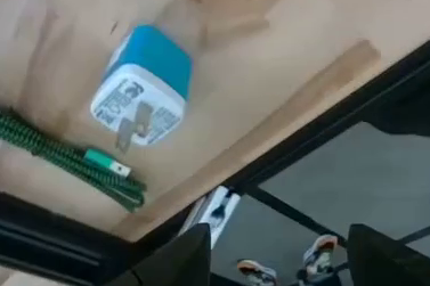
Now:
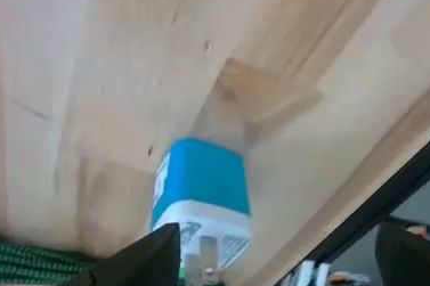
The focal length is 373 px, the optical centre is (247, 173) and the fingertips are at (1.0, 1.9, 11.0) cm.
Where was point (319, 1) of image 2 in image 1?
out of view
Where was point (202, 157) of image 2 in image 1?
[158, 44]
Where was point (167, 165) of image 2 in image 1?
[126, 41]
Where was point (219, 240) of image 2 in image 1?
[154, 111]
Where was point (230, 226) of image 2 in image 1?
[168, 99]
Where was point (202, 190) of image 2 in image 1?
[153, 65]
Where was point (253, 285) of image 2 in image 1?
[169, 198]
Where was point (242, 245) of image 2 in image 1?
[172, 123]
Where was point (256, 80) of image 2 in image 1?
out of view
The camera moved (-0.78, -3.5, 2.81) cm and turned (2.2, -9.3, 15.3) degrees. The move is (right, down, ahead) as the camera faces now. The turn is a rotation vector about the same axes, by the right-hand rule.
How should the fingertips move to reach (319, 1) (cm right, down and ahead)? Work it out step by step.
Same point in image 1: out of view, so can't triangulate
Estimated depth ≈ 11.0 cm
Right of the camera = (x - centre x) × depth / focal length = (319 - 247) × 11.0 / 373 = 2.1 cm
Down from the camera = (y - centre y) × depth / focal length = (1 - 173) × 11.0 / 373 = -5.1 cm
From the fingertips = (right, down, depth) - fingertips = (2.1, -5.1, 11.0) - (1.0, 1.9, 11.0) = (1.1, -7.0, 0.0) cm
Between the fingers? no
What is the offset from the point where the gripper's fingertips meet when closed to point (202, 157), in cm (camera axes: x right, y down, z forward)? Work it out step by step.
Same point in image 1: (158, 44)
Lens distortion: small
With the camera's turn undone = (158, 44) rotated by (-2.2, 9.3, -15.3) degrees = (193, 82)
Disparity in y = 82 - 157 = -75 px
Pixels from centre = 82 - 173 = -91 px
Depth = (focal length × move down - pixels from centre × move ahead) / disparity = (373 × (-3.5) - (-91) × 2.81) / (-75) = (-1305.5 - (-255.71)) / (-75) = -1049.79 / (-75) = 14.0 cm
Right of the camera = (x - centre x) × depth / focal length = (202 - 247) × 14.0 / 373 = -1.7 cm
Down from the camera = (y - centre y) × depth / focal length = (157 - 173) × 14.0 / 373 = -0.6 cm
From the fingertips = (right, down, depth) - fingertips = (-1.7, -0.6, 14.0) - (1.0, 1.9, 11.0) = (-2.7, -2.5, 3.0) cm
Between the fingers? no
